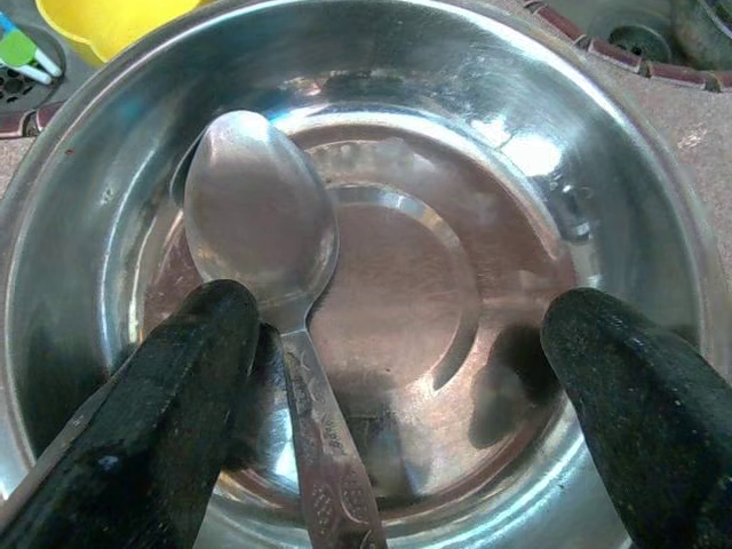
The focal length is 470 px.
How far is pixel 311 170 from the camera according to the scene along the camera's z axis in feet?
0.395

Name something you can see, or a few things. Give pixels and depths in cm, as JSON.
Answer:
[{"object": "metal spoon", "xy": [263, 217], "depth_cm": 11.4}]

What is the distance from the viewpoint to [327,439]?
88mm

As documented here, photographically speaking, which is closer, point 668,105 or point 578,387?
point 578,387

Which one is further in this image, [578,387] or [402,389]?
[402,389]

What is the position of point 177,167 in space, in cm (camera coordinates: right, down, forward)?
(-5.3, -2.8, 12.7)

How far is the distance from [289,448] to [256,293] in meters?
0.038

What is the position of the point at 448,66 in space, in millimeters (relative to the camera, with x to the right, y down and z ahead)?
(22, -56, 126)

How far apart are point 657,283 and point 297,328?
0.289 feet

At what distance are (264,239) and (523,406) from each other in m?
0.076

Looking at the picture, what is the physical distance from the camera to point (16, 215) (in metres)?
0.104

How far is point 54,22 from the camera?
0.880 feet

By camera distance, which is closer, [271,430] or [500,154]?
[271,430]

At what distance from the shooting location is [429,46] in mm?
122

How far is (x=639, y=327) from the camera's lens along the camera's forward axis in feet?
0.248

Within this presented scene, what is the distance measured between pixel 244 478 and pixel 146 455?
5.8 centimetres

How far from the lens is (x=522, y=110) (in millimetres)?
127

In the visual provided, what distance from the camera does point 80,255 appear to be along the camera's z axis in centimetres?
11.3
